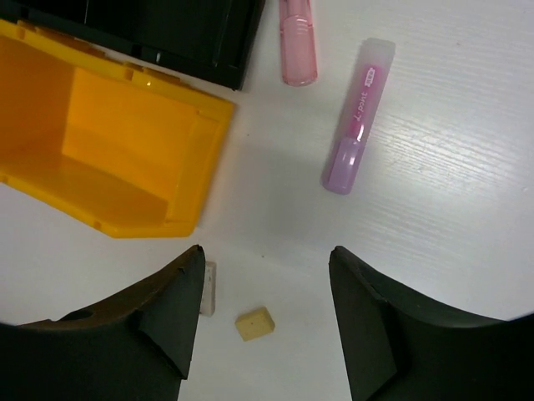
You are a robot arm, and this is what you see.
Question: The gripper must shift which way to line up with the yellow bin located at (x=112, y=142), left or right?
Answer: From the hand's current position, the yellow bin is to the left.

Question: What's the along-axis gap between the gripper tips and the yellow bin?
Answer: The along-axis distance from the fingertips to the yellow bin works out to 171 millimeters.

